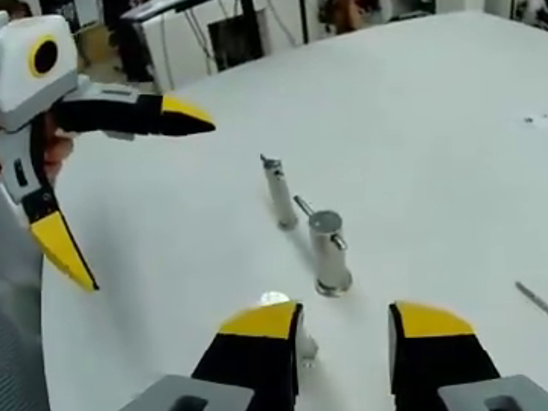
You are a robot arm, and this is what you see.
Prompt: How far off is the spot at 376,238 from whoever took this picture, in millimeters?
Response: 243mm

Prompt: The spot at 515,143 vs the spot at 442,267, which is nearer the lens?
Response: The spot at 442,267

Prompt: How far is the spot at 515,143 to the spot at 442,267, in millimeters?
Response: 197mm

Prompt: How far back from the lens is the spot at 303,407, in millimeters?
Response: 165mm

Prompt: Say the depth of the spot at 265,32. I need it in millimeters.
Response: 1938mm

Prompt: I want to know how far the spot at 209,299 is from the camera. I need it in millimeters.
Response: 234mm

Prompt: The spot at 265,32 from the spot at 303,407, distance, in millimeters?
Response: 2178mm

